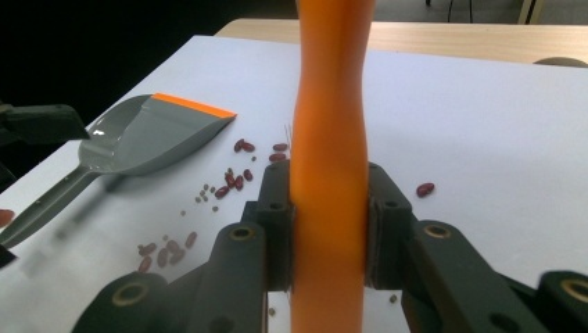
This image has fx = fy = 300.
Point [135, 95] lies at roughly 48.6 centimetres from the camera.
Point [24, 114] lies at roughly 18.4 centimetres from the camera.
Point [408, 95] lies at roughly 30.3 centimetres from the camera.
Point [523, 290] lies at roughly 6.2 centimetres from the camera.
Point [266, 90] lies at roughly 38.2 centimetres from the camera.
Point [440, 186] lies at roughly 23.1 centimetres from the camera.
